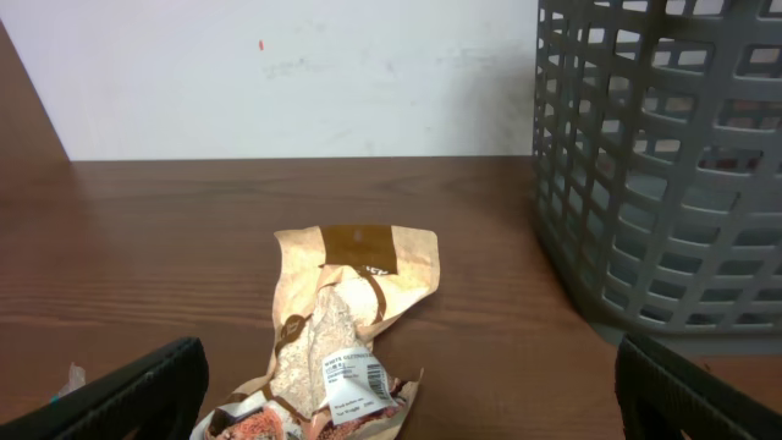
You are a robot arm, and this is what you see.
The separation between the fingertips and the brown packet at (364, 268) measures twenty-four centimetres.
